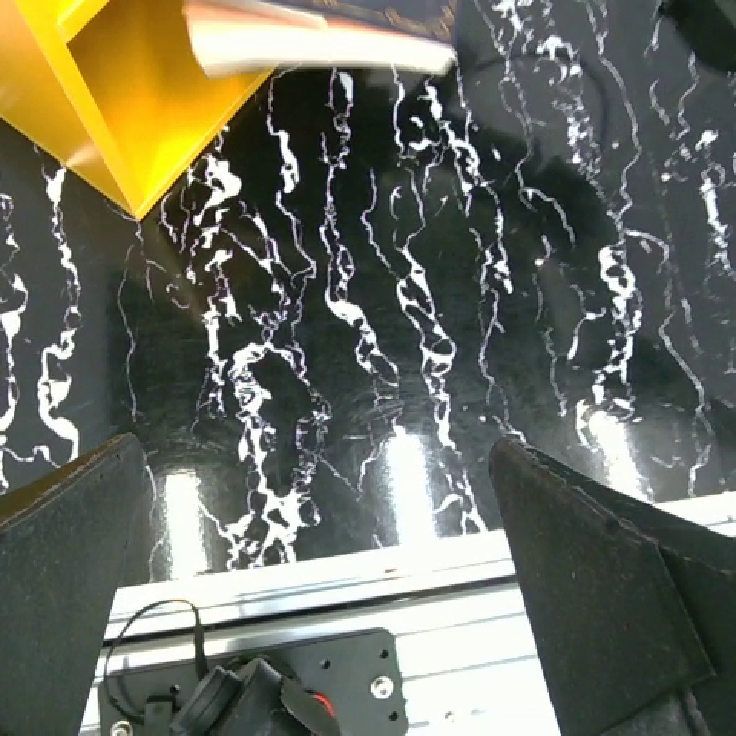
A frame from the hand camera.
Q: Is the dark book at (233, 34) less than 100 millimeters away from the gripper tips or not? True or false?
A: false
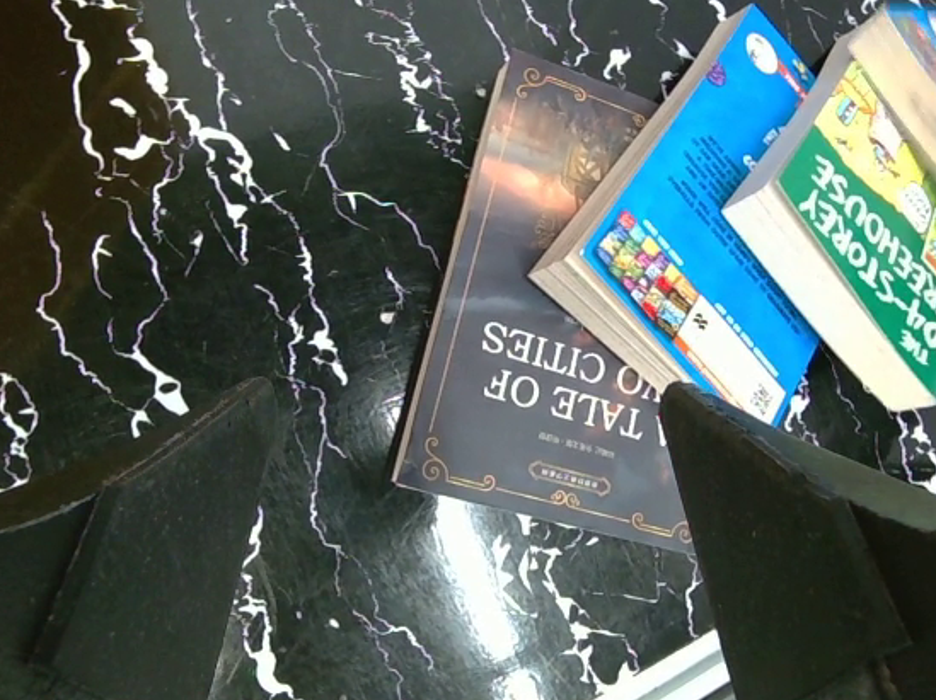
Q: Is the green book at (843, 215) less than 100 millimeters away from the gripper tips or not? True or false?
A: false
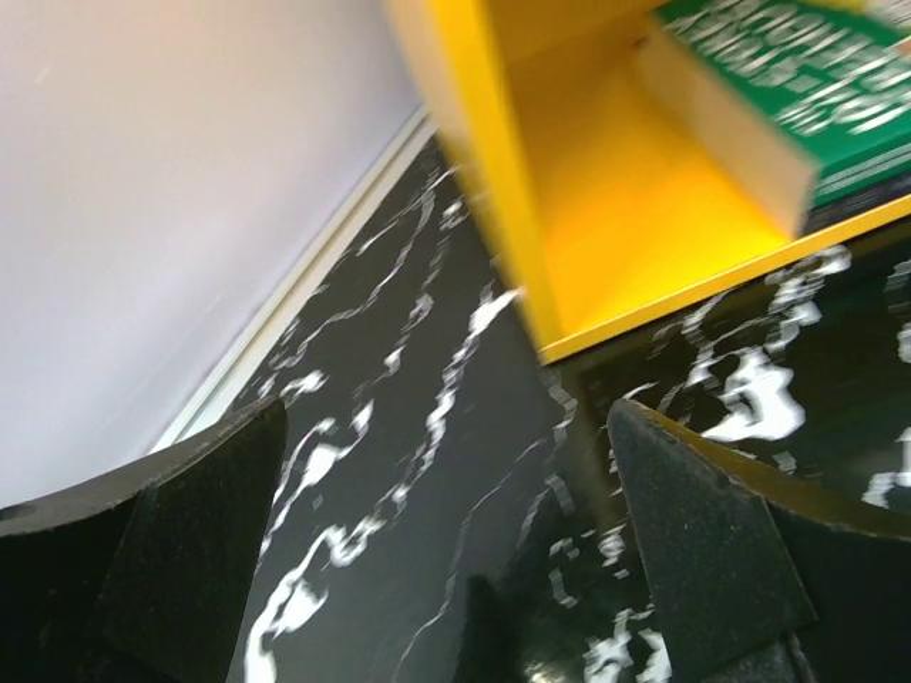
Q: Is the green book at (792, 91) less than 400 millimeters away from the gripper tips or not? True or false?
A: true
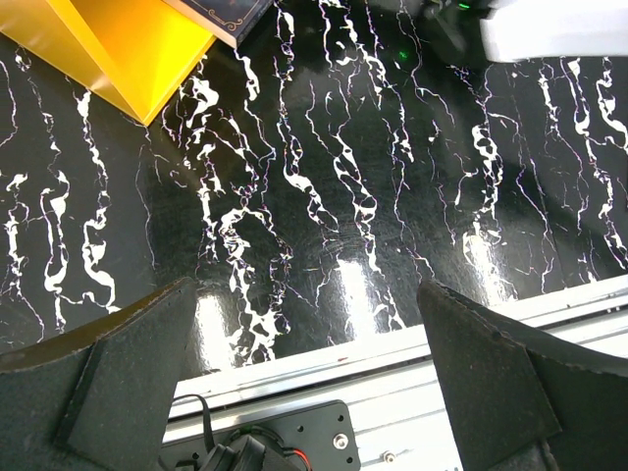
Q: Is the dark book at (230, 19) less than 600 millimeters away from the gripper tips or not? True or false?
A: true
